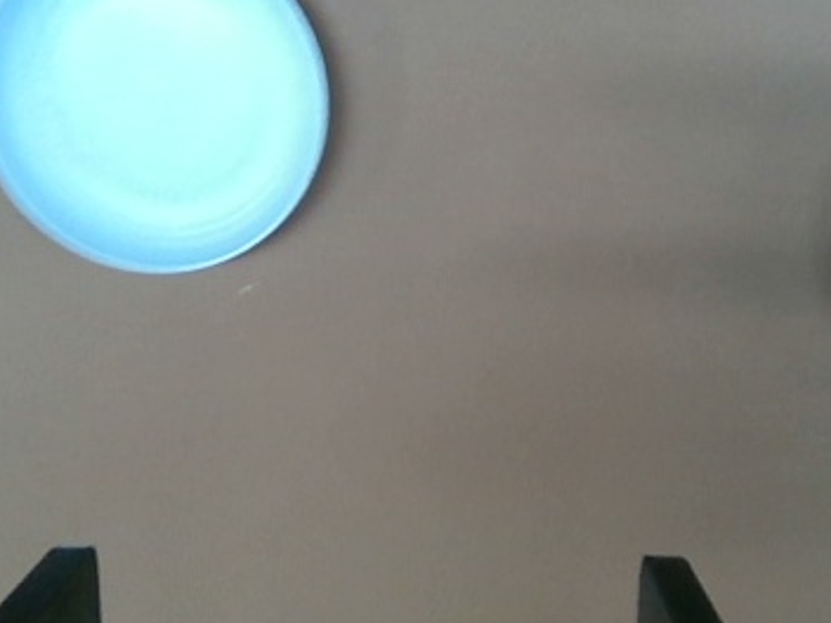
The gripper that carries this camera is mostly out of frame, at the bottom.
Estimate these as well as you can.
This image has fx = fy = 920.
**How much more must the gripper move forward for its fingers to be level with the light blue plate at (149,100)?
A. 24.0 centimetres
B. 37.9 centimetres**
B.

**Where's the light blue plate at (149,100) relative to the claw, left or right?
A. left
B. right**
A.

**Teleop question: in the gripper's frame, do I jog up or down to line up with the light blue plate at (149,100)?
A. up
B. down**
A.

